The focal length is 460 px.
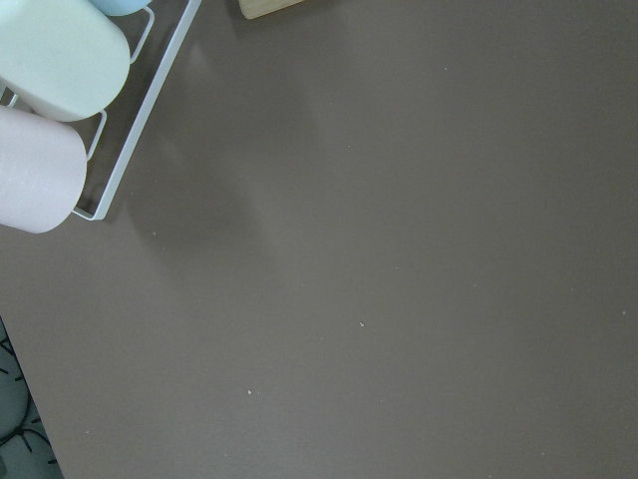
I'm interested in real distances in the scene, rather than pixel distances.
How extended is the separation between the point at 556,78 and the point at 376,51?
0.440 ft

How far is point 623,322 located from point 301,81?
30.4cm

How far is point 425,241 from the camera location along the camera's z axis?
35.8cm

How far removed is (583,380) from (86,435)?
41.1 cm

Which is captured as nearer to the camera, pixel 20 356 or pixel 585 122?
pixel 585 122

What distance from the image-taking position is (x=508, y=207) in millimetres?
349

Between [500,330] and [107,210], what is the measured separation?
331 millimetres

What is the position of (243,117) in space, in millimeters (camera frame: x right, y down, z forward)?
(-60, -100, 370)

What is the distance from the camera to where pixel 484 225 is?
35.2 centimetres

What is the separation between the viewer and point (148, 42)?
1.227ft

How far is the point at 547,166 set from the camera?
34.4cm

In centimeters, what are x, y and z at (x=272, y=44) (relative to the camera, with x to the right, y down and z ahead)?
(-3.7, -15.5, 36.4)

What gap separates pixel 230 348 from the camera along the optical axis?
0.382m

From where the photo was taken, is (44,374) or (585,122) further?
(44,374)

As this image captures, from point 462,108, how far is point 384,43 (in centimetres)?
7.7

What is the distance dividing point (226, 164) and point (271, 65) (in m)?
0.085

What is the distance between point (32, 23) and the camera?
244 millimetres

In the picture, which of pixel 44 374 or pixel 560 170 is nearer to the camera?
pixel 560 170

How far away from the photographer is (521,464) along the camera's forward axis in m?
0.358

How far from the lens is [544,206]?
0.346m

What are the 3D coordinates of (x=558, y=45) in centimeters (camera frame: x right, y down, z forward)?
(17.5, -14.4, 33.8)
